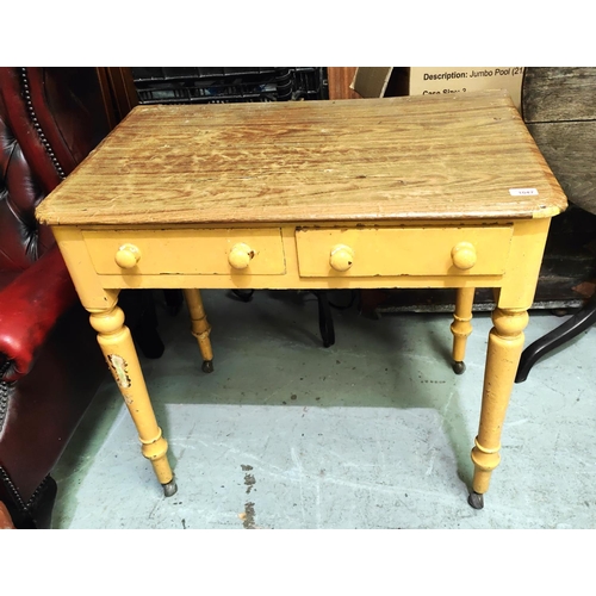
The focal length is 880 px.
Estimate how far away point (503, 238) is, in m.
1.52
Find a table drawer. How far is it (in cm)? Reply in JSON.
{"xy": [403, 252], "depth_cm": 156.2}
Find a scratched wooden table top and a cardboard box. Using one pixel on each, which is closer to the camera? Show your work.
Scratched wooden table top: pixel (312, 166), depth ≈ 165.6 cm
Cardboard box: pixel (436, 80), depth ≈ 210.2 cm
Depths: 165.6 < 210.2
Closer to the camera: scratched wooden table top
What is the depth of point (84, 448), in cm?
215.8
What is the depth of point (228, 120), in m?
1.88
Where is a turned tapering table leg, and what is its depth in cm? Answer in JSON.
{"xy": [497, 395], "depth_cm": 173.6}
